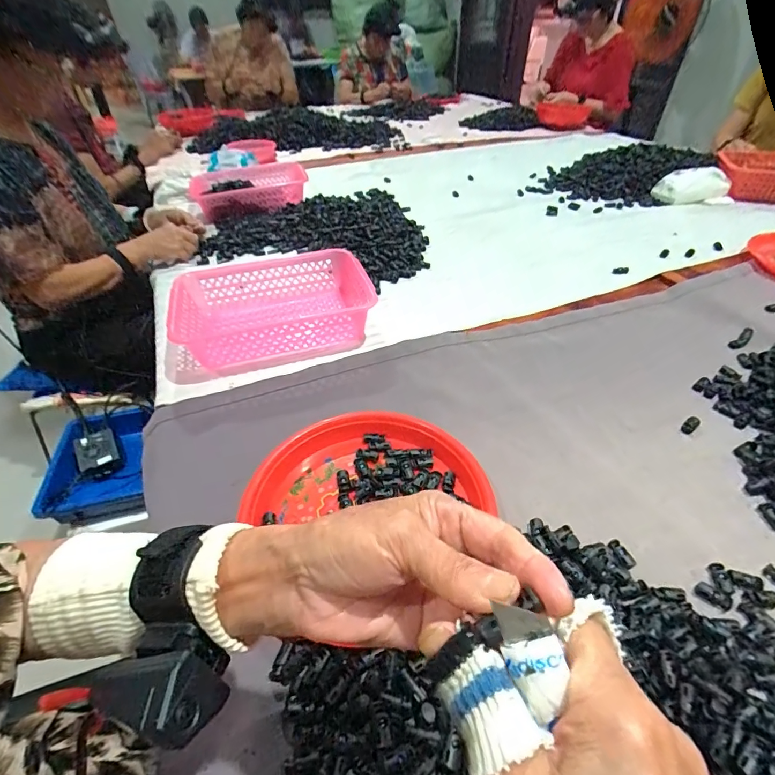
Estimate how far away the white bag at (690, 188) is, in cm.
108.1
